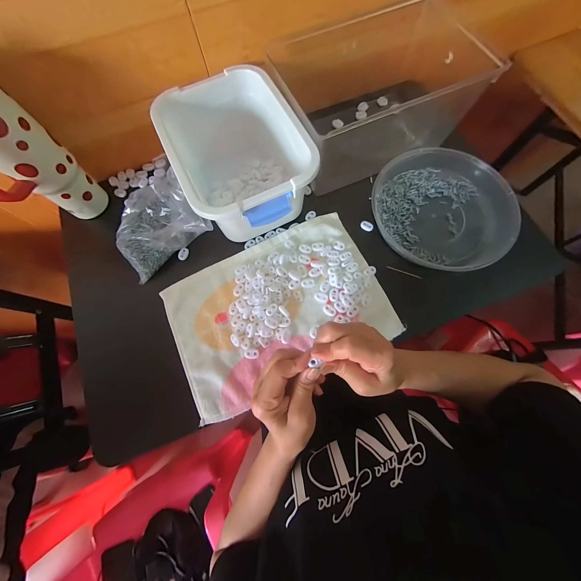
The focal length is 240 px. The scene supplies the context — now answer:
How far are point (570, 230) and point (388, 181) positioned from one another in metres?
1.700

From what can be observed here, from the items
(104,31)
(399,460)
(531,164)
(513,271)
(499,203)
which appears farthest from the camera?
(531,164)

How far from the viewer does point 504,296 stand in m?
1.118

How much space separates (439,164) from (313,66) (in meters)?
0.294

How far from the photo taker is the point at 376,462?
258 mm

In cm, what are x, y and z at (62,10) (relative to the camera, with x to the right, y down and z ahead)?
(-27.0, -33.1, 28.9)

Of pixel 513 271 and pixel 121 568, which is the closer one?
pixel 121 568

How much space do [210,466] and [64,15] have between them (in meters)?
0.969

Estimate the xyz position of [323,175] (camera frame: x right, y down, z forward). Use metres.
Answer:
(0.062, -0.218, 0.464)

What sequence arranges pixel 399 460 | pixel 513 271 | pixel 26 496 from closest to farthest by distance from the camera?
pixel 399 460
pixel 26 496
pixel 513 271

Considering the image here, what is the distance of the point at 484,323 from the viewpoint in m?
0.667

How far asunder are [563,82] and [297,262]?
2.577 feet

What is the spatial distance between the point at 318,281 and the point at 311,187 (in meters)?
0.189

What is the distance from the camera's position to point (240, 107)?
42.9cm

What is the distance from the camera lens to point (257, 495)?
0.307m

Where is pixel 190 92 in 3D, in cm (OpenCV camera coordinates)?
(-16.1, -32.0, 39.4)

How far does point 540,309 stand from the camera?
3.336 feet

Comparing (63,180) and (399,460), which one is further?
(63,180)

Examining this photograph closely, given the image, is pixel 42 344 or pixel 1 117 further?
pixel 42 344

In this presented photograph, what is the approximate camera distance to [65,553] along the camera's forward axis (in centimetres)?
100.8

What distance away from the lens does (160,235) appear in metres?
0.405

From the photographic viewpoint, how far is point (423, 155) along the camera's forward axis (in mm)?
459

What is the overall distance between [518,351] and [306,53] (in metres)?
0.829
